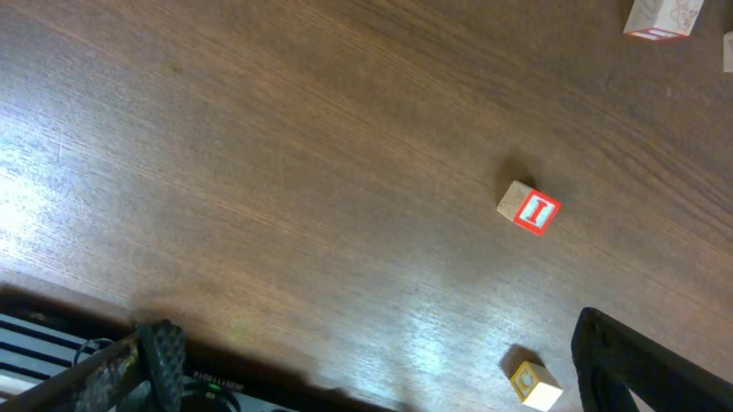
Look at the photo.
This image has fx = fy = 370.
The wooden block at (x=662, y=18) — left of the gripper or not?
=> no
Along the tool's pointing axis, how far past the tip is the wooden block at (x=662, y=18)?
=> 8.6 in ahead.
